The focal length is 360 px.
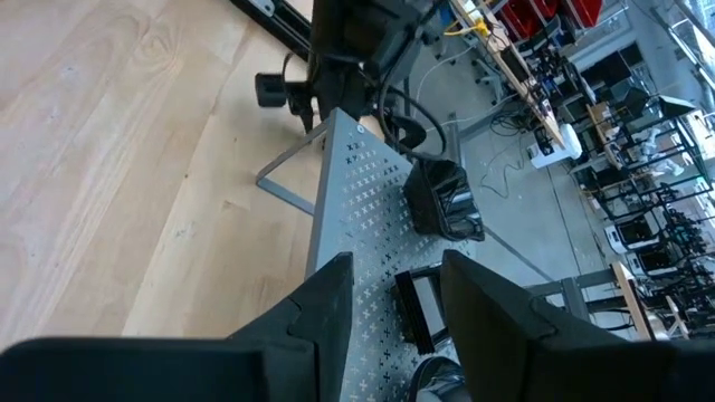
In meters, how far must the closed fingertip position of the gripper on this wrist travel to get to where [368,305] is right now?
0.175

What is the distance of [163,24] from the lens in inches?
16.63

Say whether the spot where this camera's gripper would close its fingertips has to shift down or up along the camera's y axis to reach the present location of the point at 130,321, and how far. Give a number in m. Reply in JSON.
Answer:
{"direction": "down", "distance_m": 0.077}

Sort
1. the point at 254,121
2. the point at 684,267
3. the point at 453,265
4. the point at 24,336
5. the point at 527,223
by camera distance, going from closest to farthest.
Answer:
the point at 453,265
the point at 24,336
the point at 254,121
the point at 527,223
the point at 684,267

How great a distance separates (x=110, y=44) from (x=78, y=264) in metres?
0.229

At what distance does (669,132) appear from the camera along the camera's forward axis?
13.665 feet

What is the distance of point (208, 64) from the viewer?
448 millimetres

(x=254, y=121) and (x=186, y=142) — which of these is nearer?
(x=186, y=142)

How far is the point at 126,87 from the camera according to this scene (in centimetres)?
36.1

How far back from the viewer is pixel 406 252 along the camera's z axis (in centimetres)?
33.3

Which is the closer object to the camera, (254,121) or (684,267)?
(254,121)

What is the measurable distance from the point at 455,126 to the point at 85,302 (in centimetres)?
323.0

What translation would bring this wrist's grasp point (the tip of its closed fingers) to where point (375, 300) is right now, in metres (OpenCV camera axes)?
(0.003, 0.057, 0.172)

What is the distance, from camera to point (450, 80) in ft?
11.848

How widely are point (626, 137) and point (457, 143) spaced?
2.768 m

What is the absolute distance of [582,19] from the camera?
12.748 ft

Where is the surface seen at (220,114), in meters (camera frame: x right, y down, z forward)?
(-0.166, -0.107, 0.433)

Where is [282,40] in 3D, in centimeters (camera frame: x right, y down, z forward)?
(-12.1, -25.8, 56.9)

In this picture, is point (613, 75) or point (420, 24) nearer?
point (420, 24)

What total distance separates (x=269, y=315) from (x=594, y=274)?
9.004 ft

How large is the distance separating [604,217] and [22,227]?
19.082 ft

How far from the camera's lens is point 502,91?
4252 mm

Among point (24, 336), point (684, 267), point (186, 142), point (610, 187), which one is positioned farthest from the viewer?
point (610, 187)

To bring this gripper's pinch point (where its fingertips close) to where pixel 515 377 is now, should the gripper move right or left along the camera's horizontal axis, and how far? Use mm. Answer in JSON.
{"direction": "right", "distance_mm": 17}

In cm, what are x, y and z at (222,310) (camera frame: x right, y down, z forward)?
(-13.1, 10.4, 34.8)

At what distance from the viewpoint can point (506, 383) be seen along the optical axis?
0.067 metres

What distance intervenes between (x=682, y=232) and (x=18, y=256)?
5702 mm
